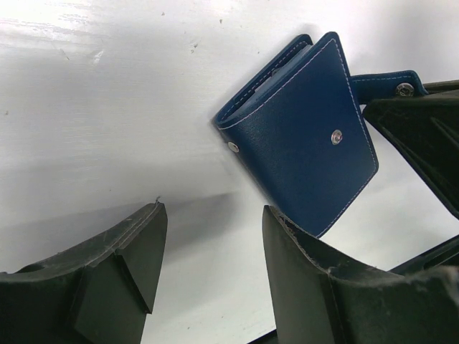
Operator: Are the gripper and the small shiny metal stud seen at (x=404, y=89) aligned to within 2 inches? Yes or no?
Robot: No.
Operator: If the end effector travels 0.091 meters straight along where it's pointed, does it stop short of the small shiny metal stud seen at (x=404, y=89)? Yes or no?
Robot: No.
